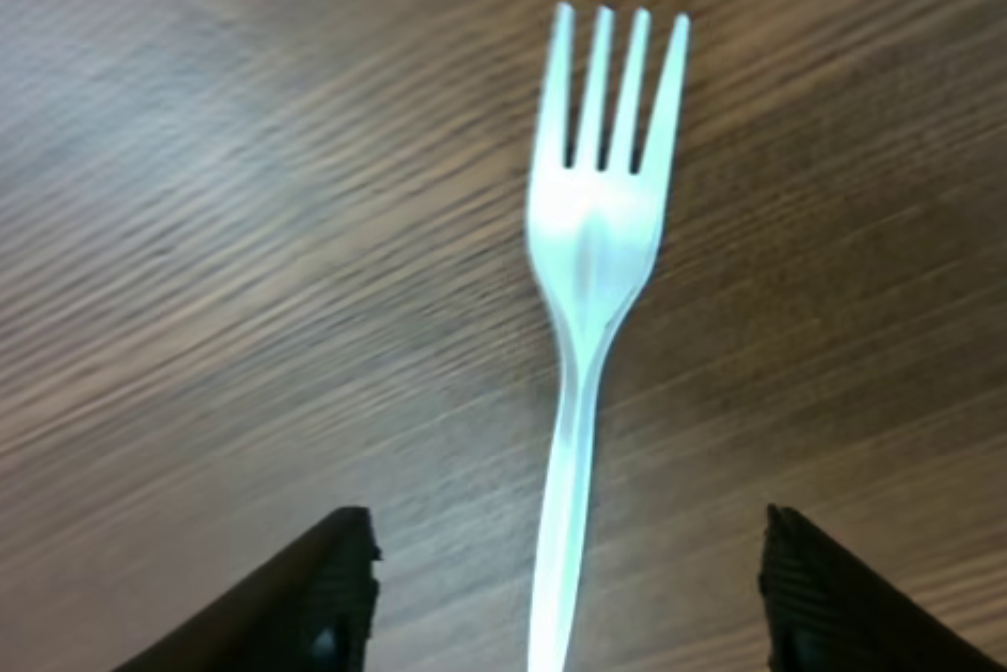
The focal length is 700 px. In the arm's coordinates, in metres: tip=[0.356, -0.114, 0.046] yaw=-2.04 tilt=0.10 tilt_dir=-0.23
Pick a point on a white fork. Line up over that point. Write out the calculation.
White fork: pixel (597, 204)
Spot straight below the gripper: (574, 362)
Error right in the image ≈ 0.005 m
Error up in the image ≈ 0.035 m
Image right, in the arm's axes = (cos(yaw), sin(yaw)) = (cos(-2.04), sin(-2.04)) = (-0.452, -0.892)
Image up, in the arm's axes = (-sin(yaw), cos(yaw)) = (0.892, -0.452)
Move = error right · image right + error up · image up = 0.005 · (-0.452, -0.892) + 0.035 · (0.892, -0.452) = (0.029, -0.020) m
Goal = tip + move = (0.356, -0.114) + (0.029, -0.020) = (0.385, -0.134) m
Length of the move = √(0.029² + (-0.020)²) = 0.035 m
Already lined up (within 0.02 m)? 0.035 ≥ 0.02, so no
